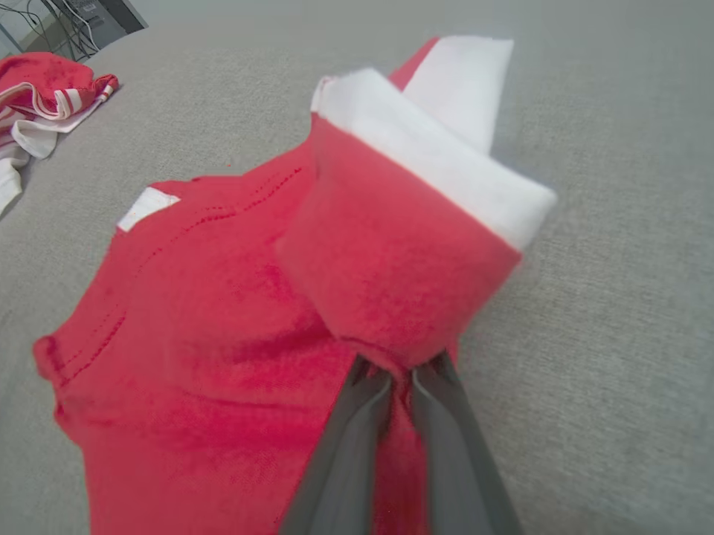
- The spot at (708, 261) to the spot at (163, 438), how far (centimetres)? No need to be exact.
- 21 centimetres
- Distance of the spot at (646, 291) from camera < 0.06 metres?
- Nope
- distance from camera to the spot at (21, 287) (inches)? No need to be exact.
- 10 inches
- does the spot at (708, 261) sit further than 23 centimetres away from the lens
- Nope
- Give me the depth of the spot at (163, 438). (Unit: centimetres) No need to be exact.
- 14 centimetres
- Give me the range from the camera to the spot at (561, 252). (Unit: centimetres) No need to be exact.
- 14 centimetres
